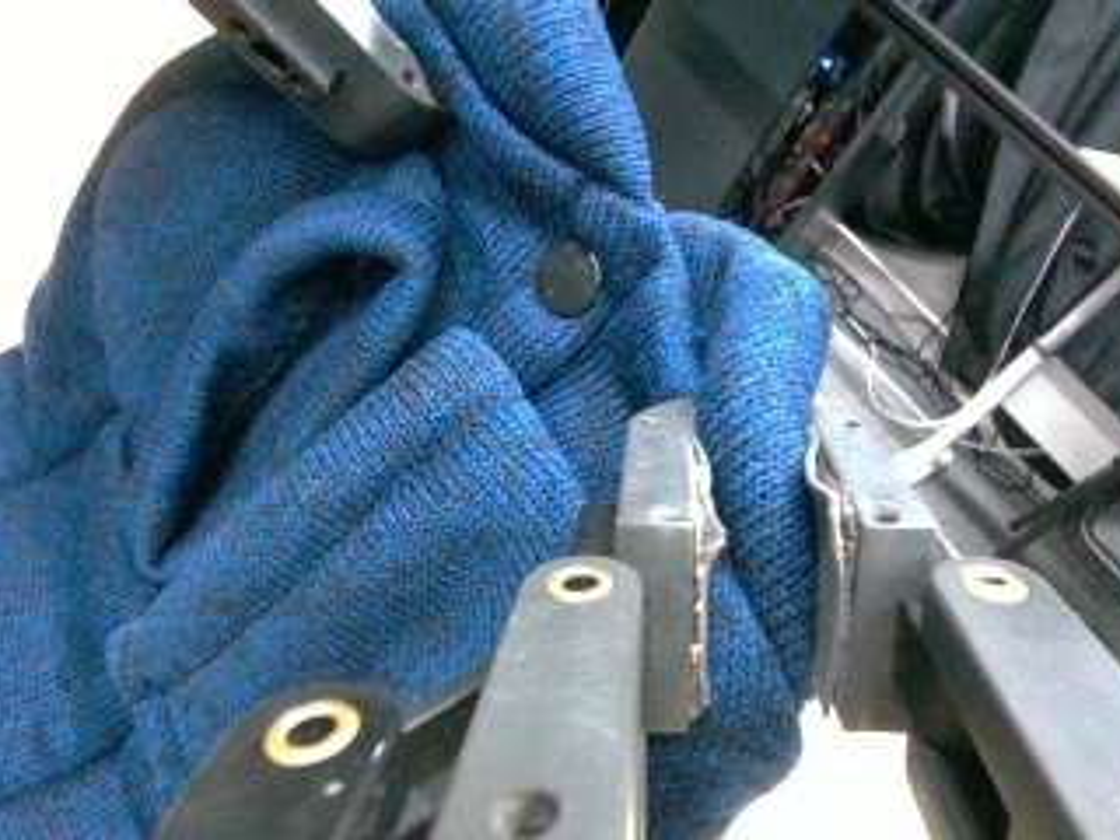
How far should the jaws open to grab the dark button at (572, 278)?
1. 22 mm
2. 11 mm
2
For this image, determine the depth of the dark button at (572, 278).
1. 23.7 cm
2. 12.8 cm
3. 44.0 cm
2
